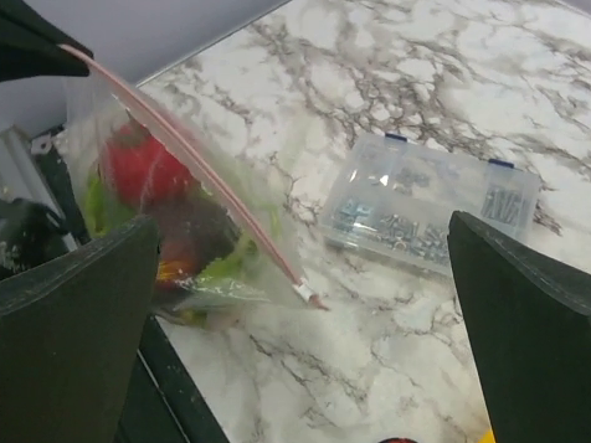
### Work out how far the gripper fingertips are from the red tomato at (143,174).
23.7 cm

